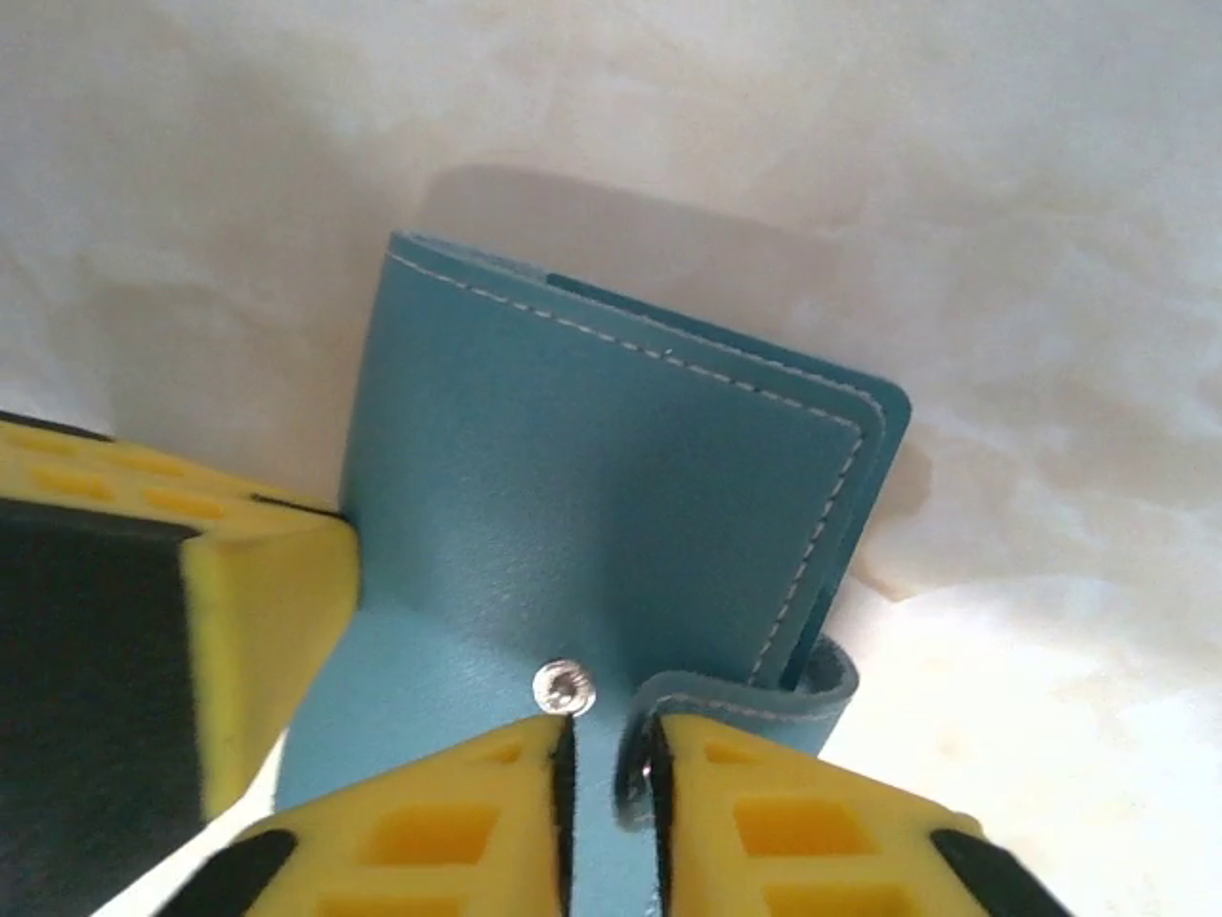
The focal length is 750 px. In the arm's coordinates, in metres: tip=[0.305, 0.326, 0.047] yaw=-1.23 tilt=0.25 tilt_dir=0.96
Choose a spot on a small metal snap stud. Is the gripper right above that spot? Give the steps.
Small metal snap stud: at (558, 686)
Going straight down, the gripper lands at: (616, 750)
Error right in the image ≈ -0.010 m
Error up in the image ≈ 0.002 m
Image right, in the arm's axes = (cos(yaw), sin(yaw)) = (cos(-1.23), sin(-1.23)) = (0.334, -0.942)
Image up, in the arm's axes = (-sin(yaw), cos(yaw)) = (0.942, 0.334)
Move = error right × image right + error up × image up = -0.010 × (0.334, -0.942) + 0.002 × (0.942, 0.334) = (-0.001, 0.010) m
New position = tip + move = (0.305, 0.326) + (-0.001, 0.010) = (0.304, 0.336) m
Length of the move = √((-0.001)² + 0.010²) = 0.010 m
Lined up (within 0.02 m)? 0.010 < 0.02, so yes
